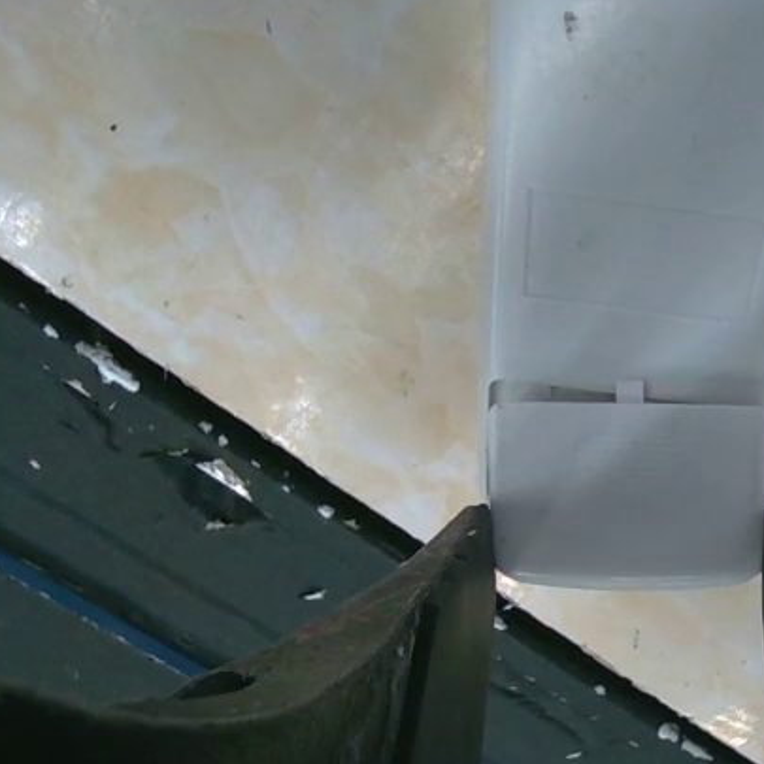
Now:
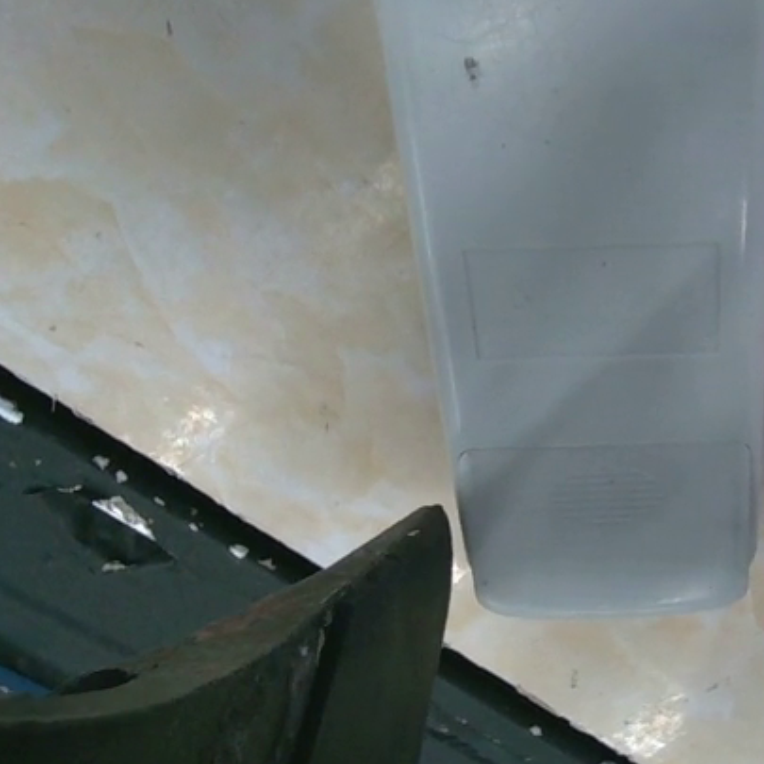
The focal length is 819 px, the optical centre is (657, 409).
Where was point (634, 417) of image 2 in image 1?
[689, 373]
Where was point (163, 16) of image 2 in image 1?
[264, 15]
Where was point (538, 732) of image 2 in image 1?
[602, 692]
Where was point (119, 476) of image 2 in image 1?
[221, 440]
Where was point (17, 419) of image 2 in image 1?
[135, 388]
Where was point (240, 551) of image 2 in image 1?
[327, 511]
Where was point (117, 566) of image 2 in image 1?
[219, 525]
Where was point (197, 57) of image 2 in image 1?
[292, 51]
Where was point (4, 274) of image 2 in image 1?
[126, 255]
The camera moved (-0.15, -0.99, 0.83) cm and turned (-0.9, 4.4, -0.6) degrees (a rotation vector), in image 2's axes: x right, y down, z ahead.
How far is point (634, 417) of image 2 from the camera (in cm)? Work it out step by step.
Same point in image 1: (689, 373)
Lens distortion: small
With the camera's turn undone = (689, 373) rotated by (0.9, -4.4, 0.6) degrees = (627, 360)
Shift in y = 360 − 417 = -57 px
Pixels from centre = 360 − 409 = -49 px
Depth = (focal length × move down − pixels from centre × move ahead) / shift = (819 × (-0.99) − (-49) × 0.83) / (-57) = (-810.81 − (-40.67)) / (-57) = -770.14 / (-57) = 13.5 cm
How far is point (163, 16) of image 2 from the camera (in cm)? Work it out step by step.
Same point in image 1: (264, 15)
Lens distortion: too large to triangulate
Depth by eye ≈ 11.9 cm
